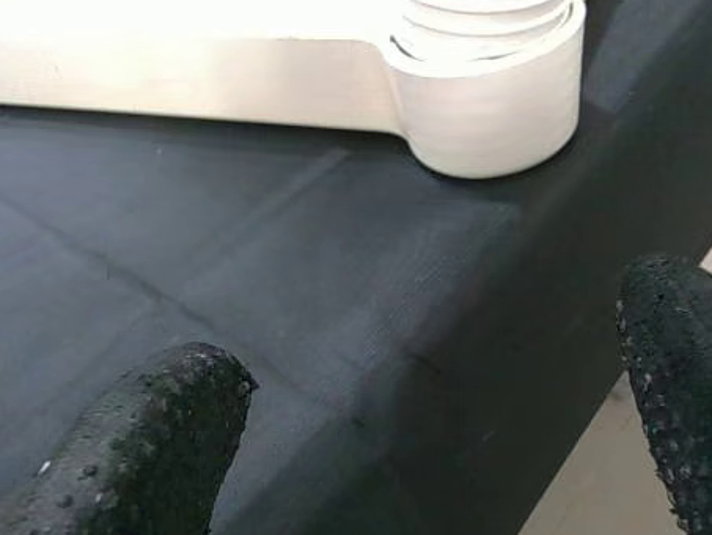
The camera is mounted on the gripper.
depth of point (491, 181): 18.8 centimetres
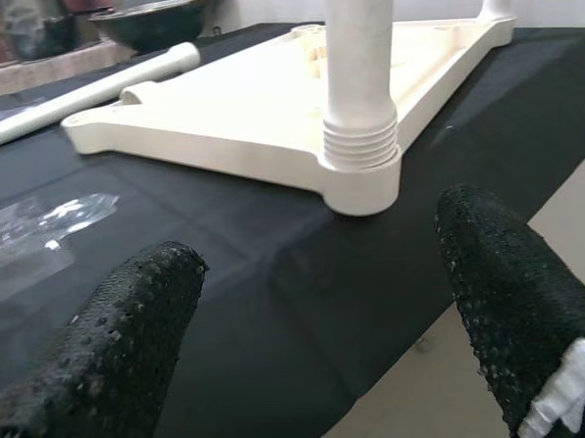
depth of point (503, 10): 53.4 centimetres
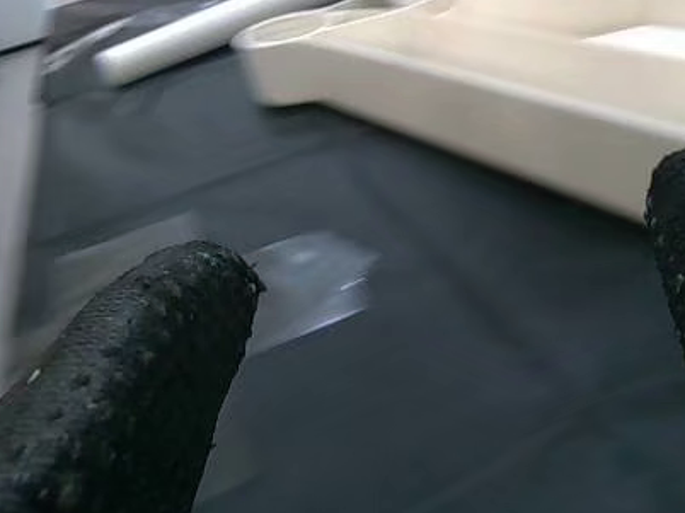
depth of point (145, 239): 30.5 centimetres
